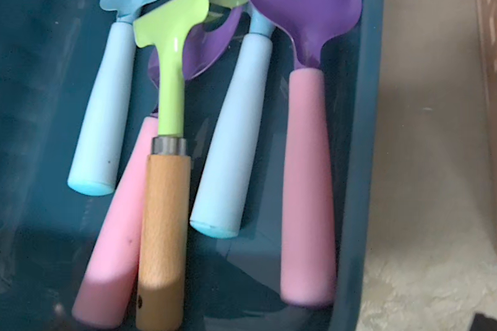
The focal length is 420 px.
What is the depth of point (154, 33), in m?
0.229
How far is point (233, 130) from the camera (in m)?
0.217
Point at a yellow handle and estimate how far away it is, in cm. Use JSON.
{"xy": [169, 170], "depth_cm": 21.2}
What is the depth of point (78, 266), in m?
0.241
